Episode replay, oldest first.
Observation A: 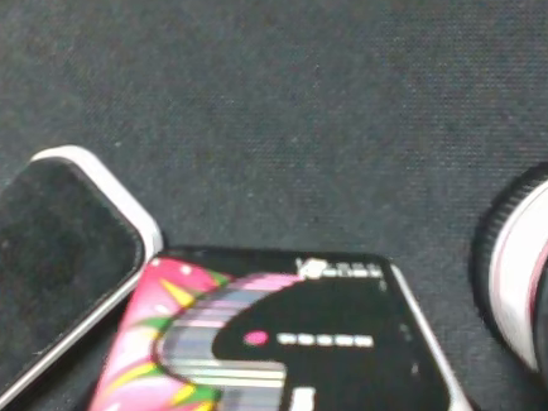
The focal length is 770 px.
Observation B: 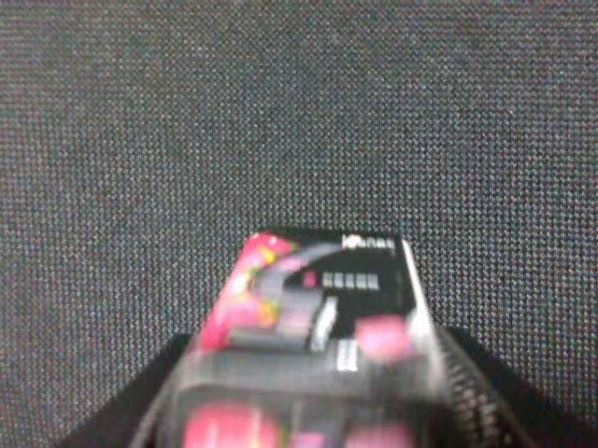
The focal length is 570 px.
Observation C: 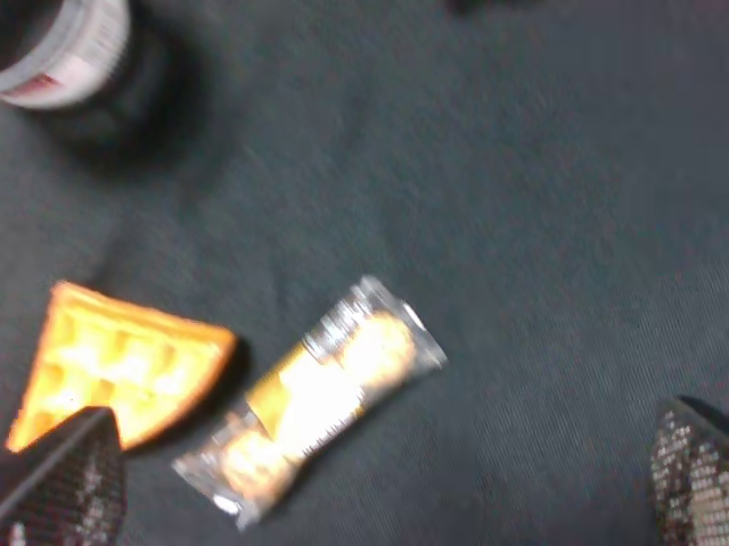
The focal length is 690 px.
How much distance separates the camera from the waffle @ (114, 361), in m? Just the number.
0.321
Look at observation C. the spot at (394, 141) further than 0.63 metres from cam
No
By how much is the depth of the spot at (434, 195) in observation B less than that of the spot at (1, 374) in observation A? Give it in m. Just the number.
0.122
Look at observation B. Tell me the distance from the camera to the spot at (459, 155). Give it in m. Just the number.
0.155
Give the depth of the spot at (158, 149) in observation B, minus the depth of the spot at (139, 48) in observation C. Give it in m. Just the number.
-0.167
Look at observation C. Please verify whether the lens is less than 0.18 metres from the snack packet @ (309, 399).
No
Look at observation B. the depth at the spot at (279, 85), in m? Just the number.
0.157
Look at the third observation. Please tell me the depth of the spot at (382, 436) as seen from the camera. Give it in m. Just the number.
0.366
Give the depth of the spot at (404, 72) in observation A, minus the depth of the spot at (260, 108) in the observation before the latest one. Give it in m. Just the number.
0.130
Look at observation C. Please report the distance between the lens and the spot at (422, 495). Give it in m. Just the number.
0.372
